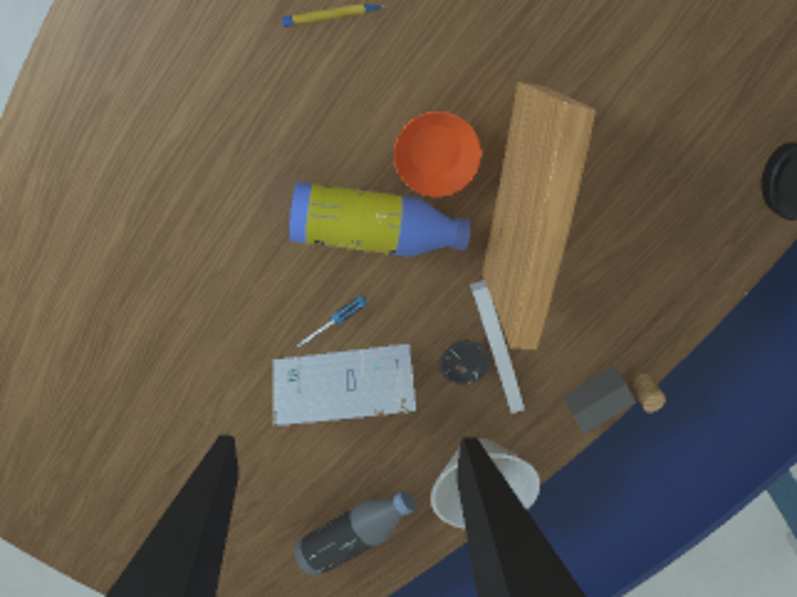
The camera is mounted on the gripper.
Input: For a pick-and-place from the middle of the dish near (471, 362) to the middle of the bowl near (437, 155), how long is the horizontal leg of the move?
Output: about 242 millimeters
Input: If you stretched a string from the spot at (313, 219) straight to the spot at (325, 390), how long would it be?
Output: about 204 millimeters
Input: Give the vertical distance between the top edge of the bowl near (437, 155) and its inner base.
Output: about 20 millimeters
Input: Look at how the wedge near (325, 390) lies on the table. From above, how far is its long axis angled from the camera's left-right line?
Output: about 7°
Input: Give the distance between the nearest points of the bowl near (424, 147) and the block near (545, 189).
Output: about 28 millimeters
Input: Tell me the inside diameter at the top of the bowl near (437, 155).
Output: about 80 millimeters
